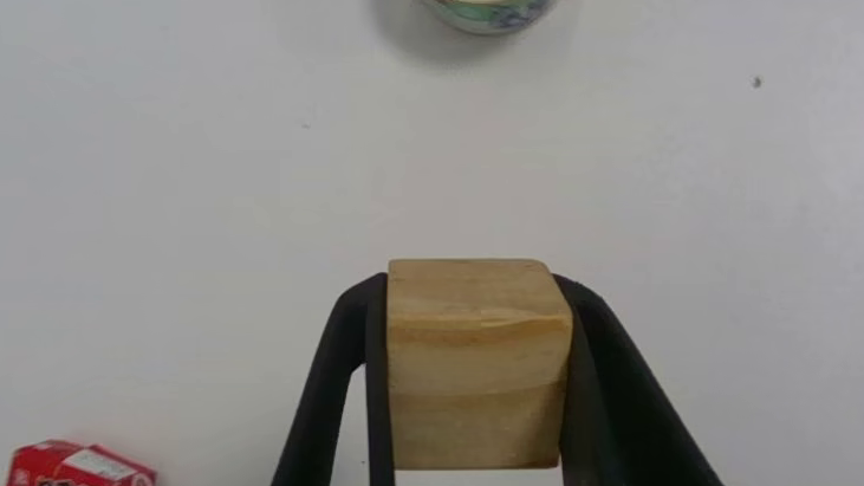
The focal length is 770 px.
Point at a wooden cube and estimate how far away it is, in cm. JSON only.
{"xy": [476, 317], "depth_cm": 10.4}
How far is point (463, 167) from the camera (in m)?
0.29
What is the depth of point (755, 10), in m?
0.27
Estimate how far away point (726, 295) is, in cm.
27.2
